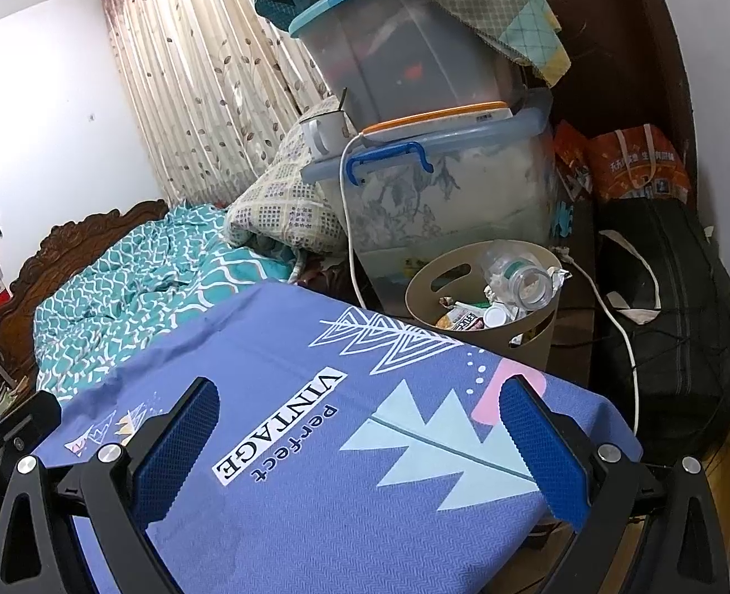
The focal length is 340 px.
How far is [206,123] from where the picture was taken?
5.187 ft

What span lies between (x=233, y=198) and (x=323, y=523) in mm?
1956

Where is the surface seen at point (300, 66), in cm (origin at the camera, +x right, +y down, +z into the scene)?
(-25.7, -93.0, 114.6)

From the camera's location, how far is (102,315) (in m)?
1.222

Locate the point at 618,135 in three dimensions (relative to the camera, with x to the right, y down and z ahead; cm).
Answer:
(80.4, -50.1, 77.2)

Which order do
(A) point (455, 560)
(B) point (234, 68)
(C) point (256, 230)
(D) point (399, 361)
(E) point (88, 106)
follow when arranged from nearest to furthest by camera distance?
(A) point (455, 560) → (D) point (399, 361) → (C) point (256, 230) → (B) point (234, 68) → (E) point (88, 106)

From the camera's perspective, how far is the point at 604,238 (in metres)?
0.702

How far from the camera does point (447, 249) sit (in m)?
0.589

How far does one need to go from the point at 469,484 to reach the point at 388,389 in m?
0.129

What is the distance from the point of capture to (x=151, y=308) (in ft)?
3.332

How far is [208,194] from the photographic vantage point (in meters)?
1.968

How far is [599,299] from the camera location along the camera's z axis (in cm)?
56.6

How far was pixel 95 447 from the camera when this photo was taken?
0.386 m

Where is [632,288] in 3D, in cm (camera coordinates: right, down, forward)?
(54.2, -1.3, 54.0)

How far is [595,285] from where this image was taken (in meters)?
0.598

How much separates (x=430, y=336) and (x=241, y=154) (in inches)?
64.36

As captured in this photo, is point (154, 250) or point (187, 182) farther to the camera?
point (187, 182)

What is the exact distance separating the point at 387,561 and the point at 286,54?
5.070ft

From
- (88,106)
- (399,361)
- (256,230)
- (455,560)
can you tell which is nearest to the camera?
(455,560)

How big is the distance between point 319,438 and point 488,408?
149 mm

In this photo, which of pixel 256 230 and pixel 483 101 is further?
pixel 256 230

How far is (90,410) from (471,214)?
789 millimetres

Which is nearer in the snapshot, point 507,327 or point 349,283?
point 507,327
